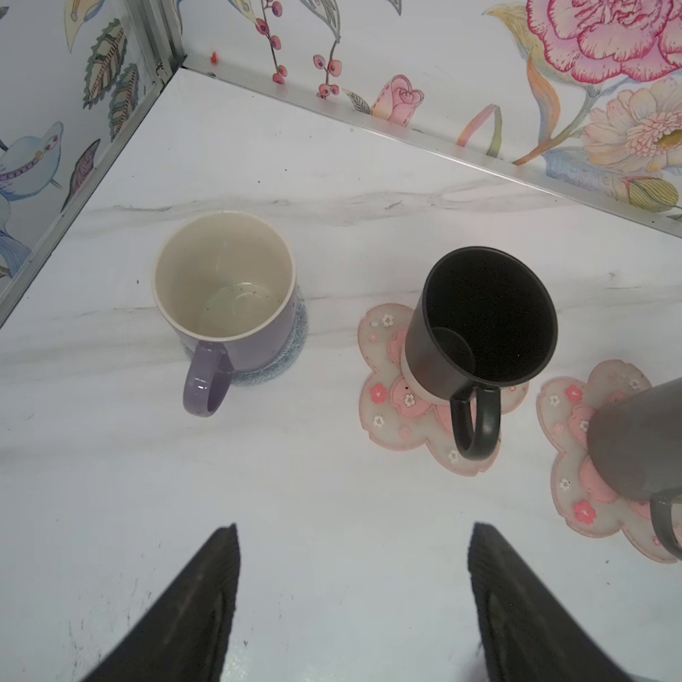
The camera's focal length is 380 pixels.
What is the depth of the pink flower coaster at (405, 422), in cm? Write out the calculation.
True size ~ 13.5 cm
Edges: (360, 323), (450, 470)
Size in pixels = sqrt((450 - 360)**2 + (470 - 323)**2) = 172 px
Distance from the camera = focal length * true size / size in pixels = 380 * 13.5 / 172 = 29.8 cm
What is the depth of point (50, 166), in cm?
36.5
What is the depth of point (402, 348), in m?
0.324
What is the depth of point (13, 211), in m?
0.344
